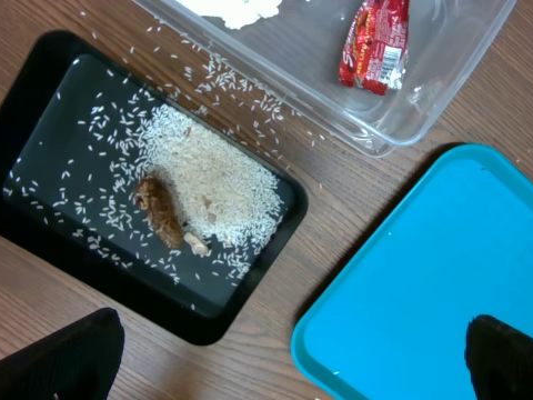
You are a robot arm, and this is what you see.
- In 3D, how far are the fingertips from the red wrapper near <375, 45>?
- Around 11.5 inches, I'd say.
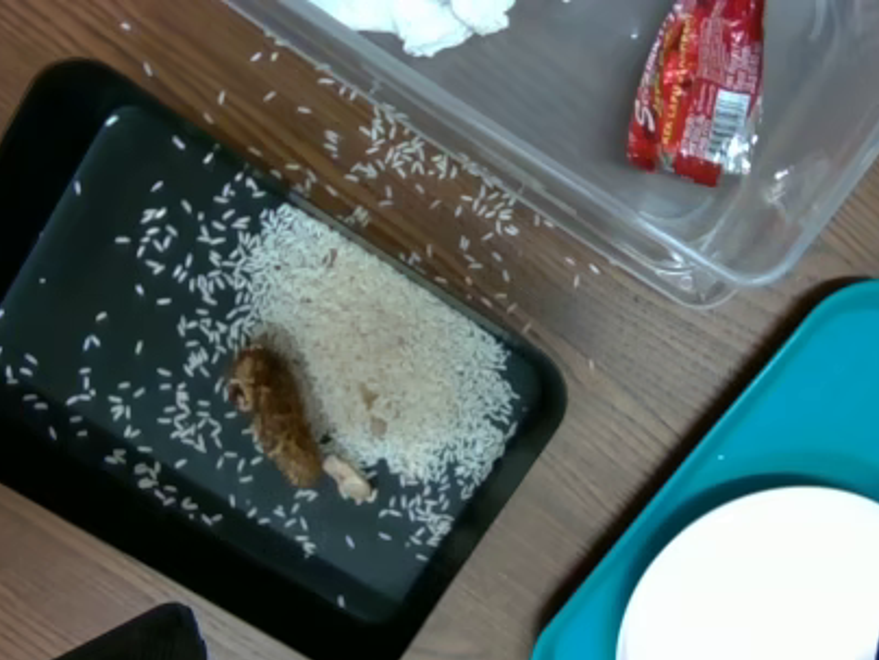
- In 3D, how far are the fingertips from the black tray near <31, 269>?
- Around 14.2 inches, I'd say.
